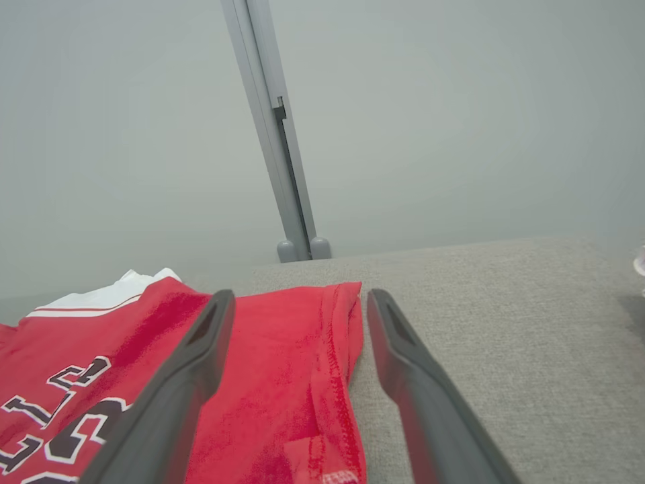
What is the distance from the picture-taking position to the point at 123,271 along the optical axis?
0.794 m

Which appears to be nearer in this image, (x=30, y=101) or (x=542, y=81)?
(x=542, y=81)

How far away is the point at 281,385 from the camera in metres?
0.188

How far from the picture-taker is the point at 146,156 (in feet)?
2.111

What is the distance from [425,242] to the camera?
26.31 inches

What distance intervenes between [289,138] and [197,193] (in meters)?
0.225

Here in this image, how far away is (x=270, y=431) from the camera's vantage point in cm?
16.1

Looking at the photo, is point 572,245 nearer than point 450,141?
Yes

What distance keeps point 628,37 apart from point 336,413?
64.3cm

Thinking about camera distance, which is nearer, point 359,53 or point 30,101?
point 359,53

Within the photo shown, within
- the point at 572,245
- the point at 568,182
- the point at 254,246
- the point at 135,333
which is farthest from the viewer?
the point at 254,246

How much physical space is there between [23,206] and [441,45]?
93.1 centimetres

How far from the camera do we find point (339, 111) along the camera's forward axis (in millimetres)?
572

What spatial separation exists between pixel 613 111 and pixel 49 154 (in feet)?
3.352

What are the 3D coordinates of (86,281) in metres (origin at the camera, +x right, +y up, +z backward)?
(-0.628, -0.104, -0.819)

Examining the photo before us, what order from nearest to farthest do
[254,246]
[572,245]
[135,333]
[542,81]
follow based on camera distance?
[135,333], [572,245], [542,81], [254,246]

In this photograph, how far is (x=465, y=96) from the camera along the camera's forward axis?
54.3 centimetres

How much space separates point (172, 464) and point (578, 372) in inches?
8.27

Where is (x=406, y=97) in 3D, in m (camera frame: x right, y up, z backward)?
(0.131, 0.227, -0.553)

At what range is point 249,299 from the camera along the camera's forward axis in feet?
0.910

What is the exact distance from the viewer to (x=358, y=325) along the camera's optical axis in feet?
0.756

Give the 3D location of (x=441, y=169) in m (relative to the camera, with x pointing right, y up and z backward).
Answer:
(0.202, 0.125, -0.600)

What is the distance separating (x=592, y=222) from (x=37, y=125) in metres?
1.071
